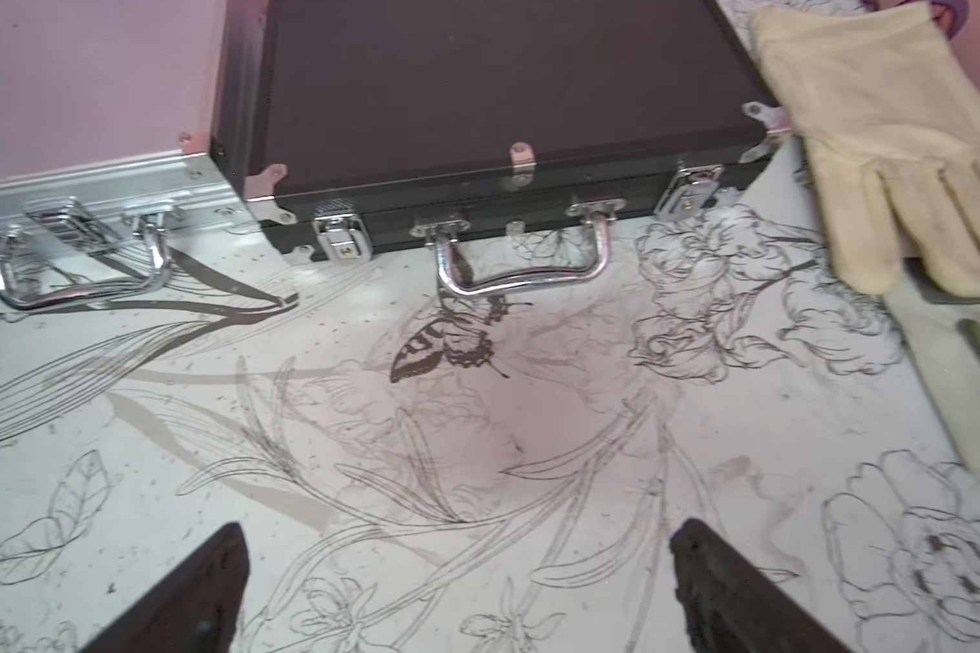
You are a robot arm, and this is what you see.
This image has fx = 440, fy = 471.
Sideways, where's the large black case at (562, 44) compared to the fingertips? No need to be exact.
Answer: Just about 6 centimeters to the right.
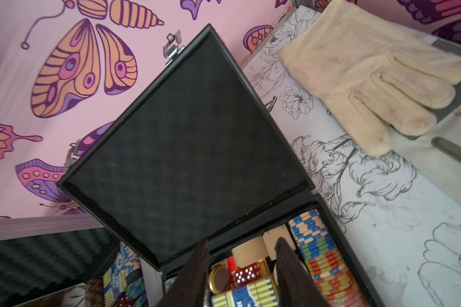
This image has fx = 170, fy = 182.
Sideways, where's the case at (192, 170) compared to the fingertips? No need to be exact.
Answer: Just about 7 centimeters to the left.
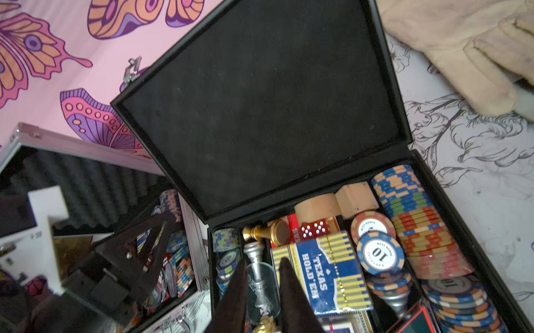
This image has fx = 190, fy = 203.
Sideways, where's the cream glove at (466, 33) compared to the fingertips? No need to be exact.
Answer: Just about 24 centimeters to the right.
